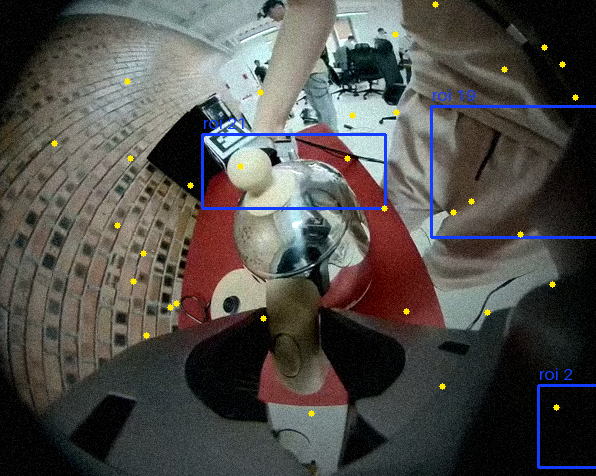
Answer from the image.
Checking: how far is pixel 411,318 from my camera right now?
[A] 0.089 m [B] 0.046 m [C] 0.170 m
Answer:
C
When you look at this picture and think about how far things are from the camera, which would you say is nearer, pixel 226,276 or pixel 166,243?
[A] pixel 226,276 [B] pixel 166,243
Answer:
A
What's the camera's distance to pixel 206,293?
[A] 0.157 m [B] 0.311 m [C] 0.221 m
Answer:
B
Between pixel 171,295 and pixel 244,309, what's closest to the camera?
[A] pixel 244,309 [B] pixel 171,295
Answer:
A
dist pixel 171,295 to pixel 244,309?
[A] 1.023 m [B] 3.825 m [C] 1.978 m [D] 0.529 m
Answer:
D
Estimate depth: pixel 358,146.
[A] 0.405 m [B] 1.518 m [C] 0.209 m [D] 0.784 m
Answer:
B
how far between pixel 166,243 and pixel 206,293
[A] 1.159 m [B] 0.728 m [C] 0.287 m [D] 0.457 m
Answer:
D
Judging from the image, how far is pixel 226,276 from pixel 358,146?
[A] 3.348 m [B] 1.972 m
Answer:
B
